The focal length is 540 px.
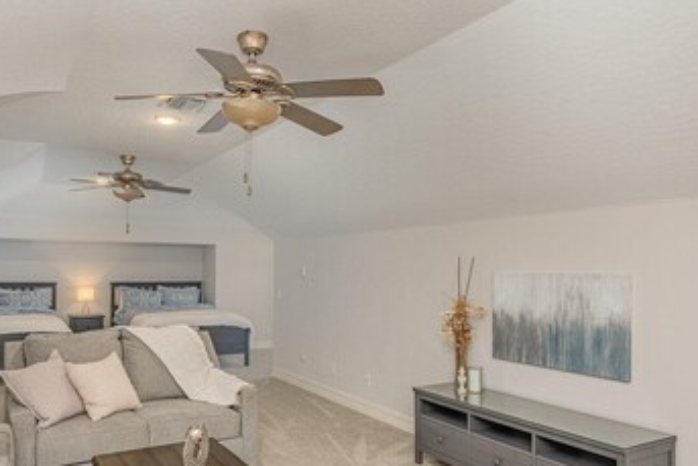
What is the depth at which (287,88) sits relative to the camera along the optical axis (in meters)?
2.20

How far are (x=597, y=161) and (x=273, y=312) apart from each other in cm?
490

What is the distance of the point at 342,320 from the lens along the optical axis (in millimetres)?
5791

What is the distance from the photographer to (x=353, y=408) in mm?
5417

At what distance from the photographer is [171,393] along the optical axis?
3.65 m

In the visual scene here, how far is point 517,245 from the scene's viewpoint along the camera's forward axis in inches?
162

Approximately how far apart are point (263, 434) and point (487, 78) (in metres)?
3.22

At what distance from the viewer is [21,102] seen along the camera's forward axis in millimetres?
3422

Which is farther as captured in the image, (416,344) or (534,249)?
(416,344)

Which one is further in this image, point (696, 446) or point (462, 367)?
point (462, 367)

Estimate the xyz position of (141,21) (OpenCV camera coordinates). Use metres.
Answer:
(-0.93, -0.93, 2.33)

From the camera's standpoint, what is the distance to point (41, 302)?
23.3 feet

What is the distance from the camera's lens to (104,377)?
10.5 feet

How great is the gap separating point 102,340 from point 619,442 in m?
3.16

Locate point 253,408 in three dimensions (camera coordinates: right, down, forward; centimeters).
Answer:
(-68, 122, 361)

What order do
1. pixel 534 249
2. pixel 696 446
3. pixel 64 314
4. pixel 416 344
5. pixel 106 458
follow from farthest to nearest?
pixel 64 314 > pixel 416 344 > pixel 534 249 > pixel 696 446 > pixel 106 458

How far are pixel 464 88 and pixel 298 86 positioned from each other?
1184 millimetres

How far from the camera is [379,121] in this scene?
3.67 m

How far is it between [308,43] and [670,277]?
2.32 meters

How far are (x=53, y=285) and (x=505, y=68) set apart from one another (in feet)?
23.3

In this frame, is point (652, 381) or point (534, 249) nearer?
point (652, 381)

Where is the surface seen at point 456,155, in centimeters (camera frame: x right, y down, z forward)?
(65, -48, 366)

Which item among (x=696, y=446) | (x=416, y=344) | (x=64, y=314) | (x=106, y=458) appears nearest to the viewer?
(x=106, y=458)
